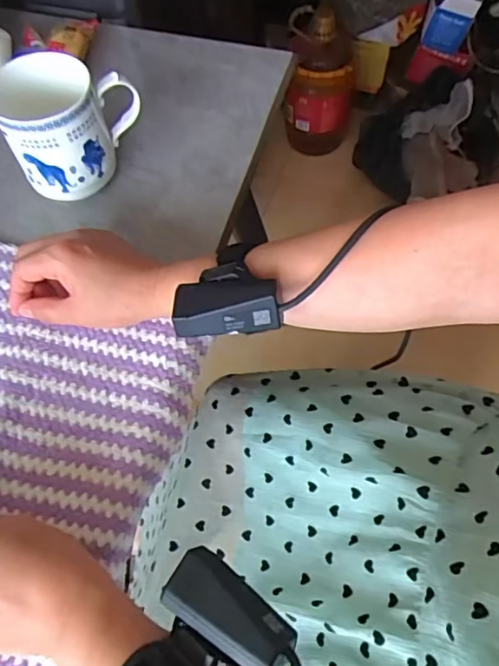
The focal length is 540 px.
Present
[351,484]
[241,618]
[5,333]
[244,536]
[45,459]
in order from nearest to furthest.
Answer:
[241,618], [45,459], [5,333], [351,484], [244,536]

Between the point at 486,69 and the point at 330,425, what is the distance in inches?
40.67

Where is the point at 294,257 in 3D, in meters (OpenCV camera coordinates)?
(0.031, -0.051, 0.366)

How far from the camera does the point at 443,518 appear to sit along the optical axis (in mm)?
405

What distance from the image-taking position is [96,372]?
42.0 cm

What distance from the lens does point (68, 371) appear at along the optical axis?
42.1cm

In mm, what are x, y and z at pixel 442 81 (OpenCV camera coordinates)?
(432, -564, 1196)

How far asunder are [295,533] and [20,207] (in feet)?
1.30

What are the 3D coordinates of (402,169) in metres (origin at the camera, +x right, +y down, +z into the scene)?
(0.312, -0.334, 1.099)

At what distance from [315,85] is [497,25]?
1.315 ft

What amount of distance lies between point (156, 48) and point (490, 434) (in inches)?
20.28

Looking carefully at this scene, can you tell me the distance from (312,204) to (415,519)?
0.91 m

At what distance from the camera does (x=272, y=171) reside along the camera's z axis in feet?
4.09

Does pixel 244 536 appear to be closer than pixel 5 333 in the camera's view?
No

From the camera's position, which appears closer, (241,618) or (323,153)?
(241,618)

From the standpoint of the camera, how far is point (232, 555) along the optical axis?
541mm

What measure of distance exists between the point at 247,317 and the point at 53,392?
16.8 cm

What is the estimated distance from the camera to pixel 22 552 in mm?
316

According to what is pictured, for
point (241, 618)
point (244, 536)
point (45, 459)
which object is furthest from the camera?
point (244, 536)

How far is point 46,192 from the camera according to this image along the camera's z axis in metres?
0.48

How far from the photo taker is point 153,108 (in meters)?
0.55

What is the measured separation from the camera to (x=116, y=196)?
508mm

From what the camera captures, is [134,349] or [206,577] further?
[134,349]
